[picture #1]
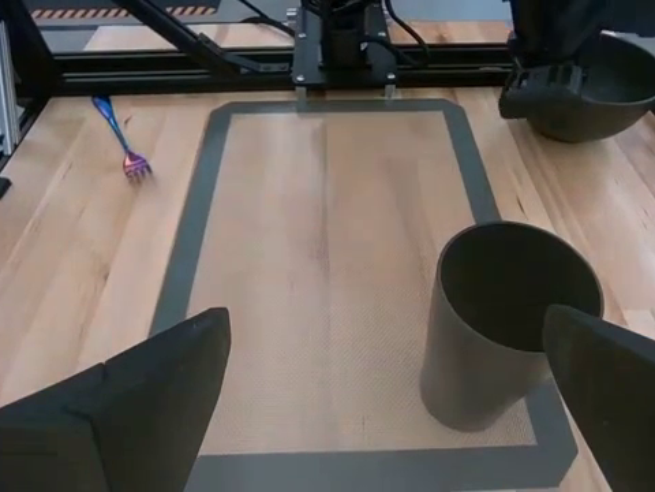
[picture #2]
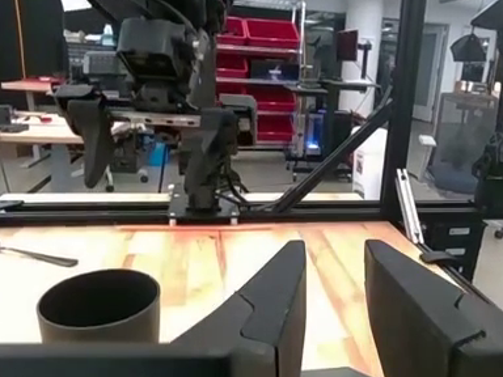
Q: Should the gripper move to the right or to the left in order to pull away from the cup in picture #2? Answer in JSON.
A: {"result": "right"}
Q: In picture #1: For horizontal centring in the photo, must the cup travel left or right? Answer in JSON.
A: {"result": "left"}
